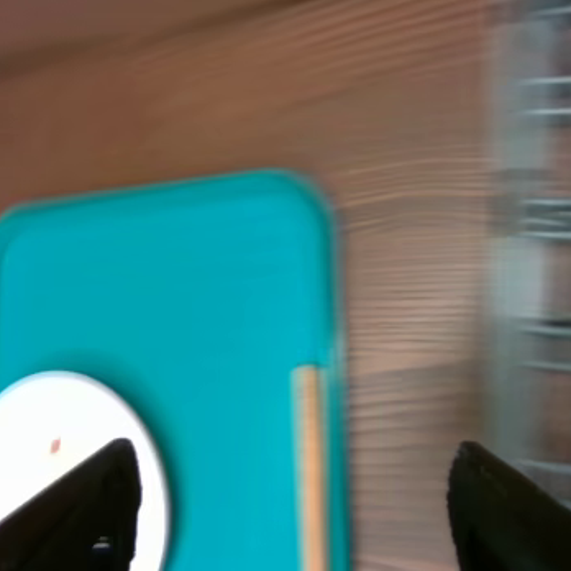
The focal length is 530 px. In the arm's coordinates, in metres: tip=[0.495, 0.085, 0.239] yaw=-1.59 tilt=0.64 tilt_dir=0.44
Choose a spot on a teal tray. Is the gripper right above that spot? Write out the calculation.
Teal tray: at (156, 289)
Going straight down, the gripper lands at: (419, 381)
Error right in the picture ≈ -0.186 m
Error up in the picture ≈ 0.061 m
Picture right, in the arm's axes = (cos(yaw), sin(yaw)) = (cos(-1.59), sin(-1.59)) = (-0.019, -1.000)
Picture up, in the arm's axes = (-sin(yaw), cos(yaw)) = (1.000, -0.019)
Move = error right * picture right + error up * picture up = -0.186 * (-0.019, -1.000) + 0.061 * (1.000, -0.019) = (0.065, 0.185) m
Goal = tip + move = (0.495, 0.085) + (0.065, 0.185) = (0.560, 0.270) m
Length of the move = sqrt(0.065^2 + 0.185^2) = 0.196 m
Lined up (within 0.02 m)? 0.196 >= 0.02, so no
